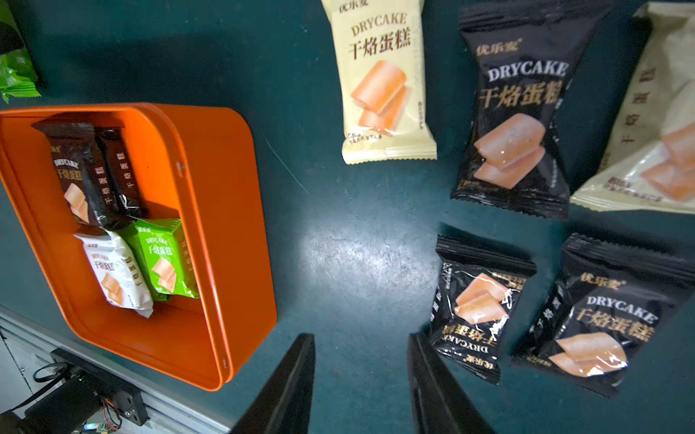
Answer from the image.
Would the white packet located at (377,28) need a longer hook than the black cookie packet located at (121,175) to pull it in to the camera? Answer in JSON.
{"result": "no"}

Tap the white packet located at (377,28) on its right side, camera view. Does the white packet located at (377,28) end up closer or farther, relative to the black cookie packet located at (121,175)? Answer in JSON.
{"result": "closer"}

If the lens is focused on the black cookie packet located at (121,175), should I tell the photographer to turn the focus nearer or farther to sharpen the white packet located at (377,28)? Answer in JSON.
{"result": "nearer"}

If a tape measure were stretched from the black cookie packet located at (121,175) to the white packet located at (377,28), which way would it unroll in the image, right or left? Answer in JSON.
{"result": "right"}

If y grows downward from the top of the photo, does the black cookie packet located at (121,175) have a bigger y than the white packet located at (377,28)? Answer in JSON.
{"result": "yes"}

